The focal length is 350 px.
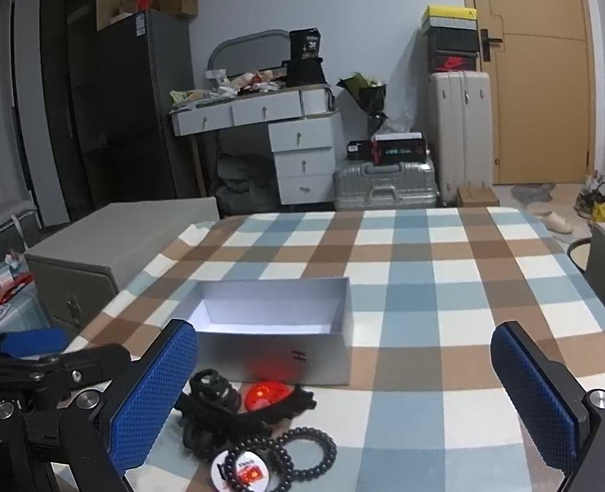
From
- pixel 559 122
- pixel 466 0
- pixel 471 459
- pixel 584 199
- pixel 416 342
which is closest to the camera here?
pixel 471 459

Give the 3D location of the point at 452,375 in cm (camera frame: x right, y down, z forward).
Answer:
(13.5, 12.3, 29.1)

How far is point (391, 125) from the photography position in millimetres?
1741

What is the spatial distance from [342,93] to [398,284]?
1.849 m

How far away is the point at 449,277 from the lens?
44.2 centimetres

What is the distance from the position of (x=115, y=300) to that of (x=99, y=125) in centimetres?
216.2

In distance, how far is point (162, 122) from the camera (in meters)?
1.925

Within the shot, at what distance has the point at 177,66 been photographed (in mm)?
2008

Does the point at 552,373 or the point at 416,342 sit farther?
the point at 416,342

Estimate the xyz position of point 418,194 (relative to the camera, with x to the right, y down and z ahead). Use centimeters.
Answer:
(52.3, -23.2, 151.0)

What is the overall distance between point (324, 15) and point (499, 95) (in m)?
1.226

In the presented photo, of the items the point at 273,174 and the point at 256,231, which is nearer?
the point at 256,231

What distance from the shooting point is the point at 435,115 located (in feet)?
5.270

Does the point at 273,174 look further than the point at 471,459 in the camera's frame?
Yes

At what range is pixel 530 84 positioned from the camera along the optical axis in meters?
1.705

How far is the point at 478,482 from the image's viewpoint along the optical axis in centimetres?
18.6

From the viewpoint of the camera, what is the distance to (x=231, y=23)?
200.0 cm

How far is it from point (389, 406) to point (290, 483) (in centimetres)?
11.1

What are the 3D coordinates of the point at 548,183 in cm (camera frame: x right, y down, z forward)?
(166.8, -40.4, 193.7)

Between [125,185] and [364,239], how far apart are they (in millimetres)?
2123

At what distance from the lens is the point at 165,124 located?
1.954 m

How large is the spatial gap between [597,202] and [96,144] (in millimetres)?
3166

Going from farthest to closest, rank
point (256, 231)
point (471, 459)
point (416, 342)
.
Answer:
point (256, 231)
point (416, 342)
point (471, 459)
